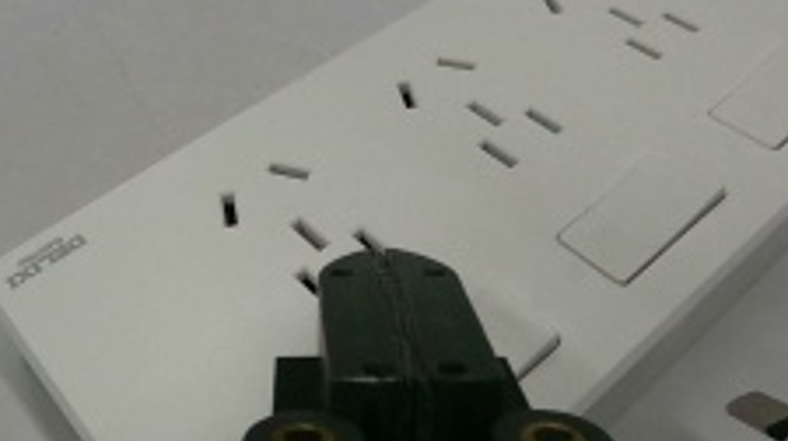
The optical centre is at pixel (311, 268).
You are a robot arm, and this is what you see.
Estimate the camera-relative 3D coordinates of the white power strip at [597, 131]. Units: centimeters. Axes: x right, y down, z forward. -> (5.2, -2.5, 13.9)
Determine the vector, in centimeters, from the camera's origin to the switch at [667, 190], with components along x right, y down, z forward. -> (6.1, -1.3, 12.9)
